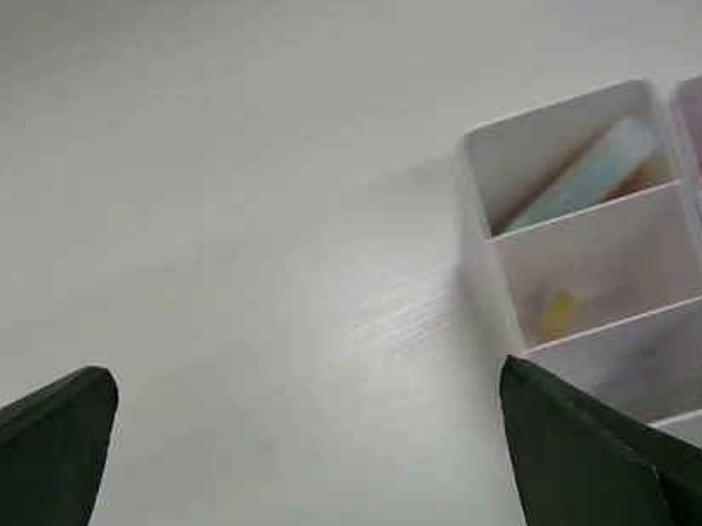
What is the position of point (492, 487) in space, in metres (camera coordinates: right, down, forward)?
(0.080, 0.127, 0.381)

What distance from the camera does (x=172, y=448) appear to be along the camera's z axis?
0.411m

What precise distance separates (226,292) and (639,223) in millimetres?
253

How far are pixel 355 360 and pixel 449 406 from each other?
0.064 metres

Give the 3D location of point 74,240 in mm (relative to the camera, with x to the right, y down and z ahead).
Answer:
(-198, -16, 478)

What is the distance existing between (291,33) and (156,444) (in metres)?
0.321

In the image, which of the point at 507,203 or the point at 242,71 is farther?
the point at 242,71

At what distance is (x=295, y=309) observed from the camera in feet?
1.435

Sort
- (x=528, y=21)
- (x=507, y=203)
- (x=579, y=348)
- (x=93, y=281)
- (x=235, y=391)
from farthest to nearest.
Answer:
(x=528, y=21) > (x=93, y=281) > (x=235, y=391) > (x=507, y=203) > (x=579, y=348)

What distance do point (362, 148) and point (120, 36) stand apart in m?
0.231

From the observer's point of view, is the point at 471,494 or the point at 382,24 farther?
the point at 382,24

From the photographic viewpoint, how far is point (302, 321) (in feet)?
1.423

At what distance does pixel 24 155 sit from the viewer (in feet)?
1.684

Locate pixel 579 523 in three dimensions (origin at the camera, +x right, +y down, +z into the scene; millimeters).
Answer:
(35, 40, 104)

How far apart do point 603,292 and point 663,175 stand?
0.343ft

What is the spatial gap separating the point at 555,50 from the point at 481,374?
0.244 m

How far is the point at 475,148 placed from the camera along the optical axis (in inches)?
12.85

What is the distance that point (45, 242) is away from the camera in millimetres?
480

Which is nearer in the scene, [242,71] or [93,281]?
[93,281]

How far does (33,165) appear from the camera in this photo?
0.509 m

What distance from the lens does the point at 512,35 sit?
503 millimetres

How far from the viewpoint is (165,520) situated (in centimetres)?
39.4

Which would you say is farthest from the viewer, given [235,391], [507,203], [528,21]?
[528,21]
